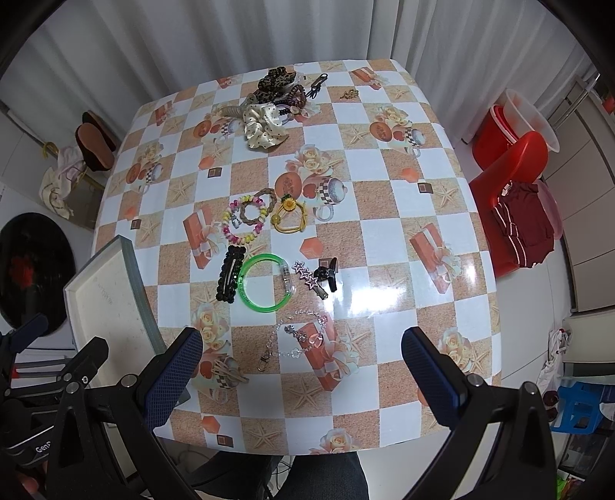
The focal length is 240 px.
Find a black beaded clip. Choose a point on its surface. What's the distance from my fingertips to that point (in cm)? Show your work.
Where the fingertips would meet: at (303, 327), depth ≈ 12.9 cm
Black beaded clip: at (230, 278), depth ≈ 31.6 cm
Forward = object depth - fingertip depth = 31.6 - 12.9 = 18.7 cm
Right of the fingertips ≈ -10.0 cm
Down from the fingertips ≈ -1.5 cm
Distance = √(forward² + right² + down²) = √(18.7² + (-10.0)² + (-1.5)²) = 21.3 cm
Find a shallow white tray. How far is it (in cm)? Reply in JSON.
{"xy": [100, 265], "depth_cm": 33.2}
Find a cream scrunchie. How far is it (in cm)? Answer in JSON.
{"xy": [265, 127], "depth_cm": 34.4}
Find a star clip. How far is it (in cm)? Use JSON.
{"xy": [309, 280], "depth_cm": 31.2}
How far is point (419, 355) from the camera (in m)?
0.09
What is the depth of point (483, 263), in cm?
28.8
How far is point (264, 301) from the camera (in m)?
0.31
